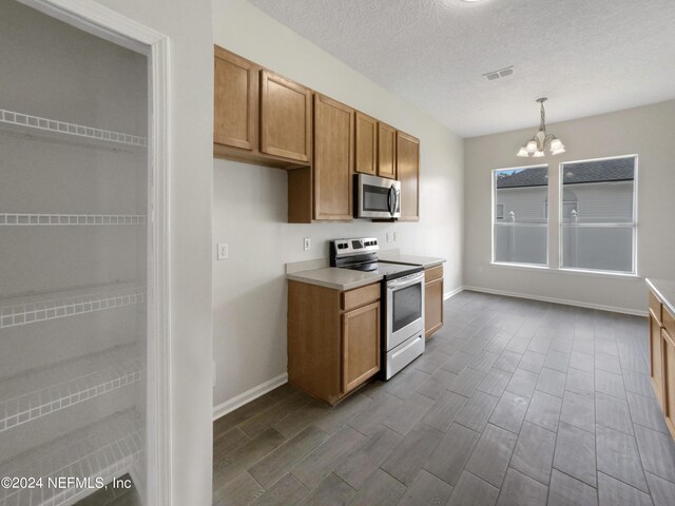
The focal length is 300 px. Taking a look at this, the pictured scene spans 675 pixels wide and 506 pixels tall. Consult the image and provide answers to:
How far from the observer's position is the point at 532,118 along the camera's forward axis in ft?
15.1

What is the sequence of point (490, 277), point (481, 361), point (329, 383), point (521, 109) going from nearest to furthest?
point (329, 383)
point (481, 361)
point (521, 109)
point (490, 277)

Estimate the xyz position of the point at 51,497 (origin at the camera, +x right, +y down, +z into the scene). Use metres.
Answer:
(-1.19, 1.01, 1.26)

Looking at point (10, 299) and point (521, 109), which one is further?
point (521, 109)

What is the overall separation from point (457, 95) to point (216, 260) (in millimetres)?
3522

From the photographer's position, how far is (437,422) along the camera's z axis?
2.06 m

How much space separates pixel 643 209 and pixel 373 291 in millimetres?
4414

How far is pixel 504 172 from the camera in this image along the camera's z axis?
5.43 meters

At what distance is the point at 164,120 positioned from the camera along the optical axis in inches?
44.6

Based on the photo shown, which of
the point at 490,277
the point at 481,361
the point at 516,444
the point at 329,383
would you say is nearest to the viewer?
the point at 516,444

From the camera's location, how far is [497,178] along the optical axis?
5.52 m

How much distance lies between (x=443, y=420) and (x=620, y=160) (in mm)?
4827

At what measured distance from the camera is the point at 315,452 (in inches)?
70.3

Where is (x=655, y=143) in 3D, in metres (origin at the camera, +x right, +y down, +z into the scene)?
(4.27, -1.47, 4.10)

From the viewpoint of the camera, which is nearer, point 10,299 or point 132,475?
point 10,299

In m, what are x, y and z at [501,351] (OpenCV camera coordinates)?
(1.70, 1.02, 3.16)

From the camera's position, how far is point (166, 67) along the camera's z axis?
1.13 meters

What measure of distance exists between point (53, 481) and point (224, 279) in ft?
4.02

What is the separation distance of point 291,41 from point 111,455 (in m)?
2.96

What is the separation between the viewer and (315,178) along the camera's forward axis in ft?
7.90

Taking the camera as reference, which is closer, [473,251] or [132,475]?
[132,475]

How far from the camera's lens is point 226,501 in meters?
1.47

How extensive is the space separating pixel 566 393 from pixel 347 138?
2.74m
